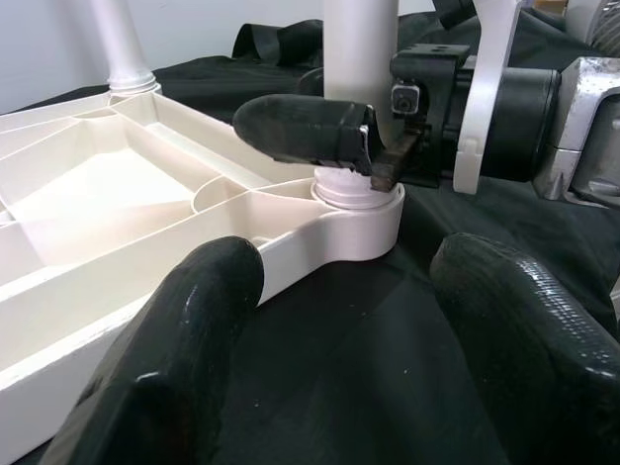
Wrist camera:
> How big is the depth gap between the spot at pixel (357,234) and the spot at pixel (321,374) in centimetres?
around 4.4 centimeters
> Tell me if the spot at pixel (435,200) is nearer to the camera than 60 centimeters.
yes
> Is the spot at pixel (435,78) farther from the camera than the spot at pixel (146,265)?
no
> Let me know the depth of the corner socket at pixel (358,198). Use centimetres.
around 20.0 centimeters
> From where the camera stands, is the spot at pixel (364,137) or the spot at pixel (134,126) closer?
the spot at pixel (364,137)
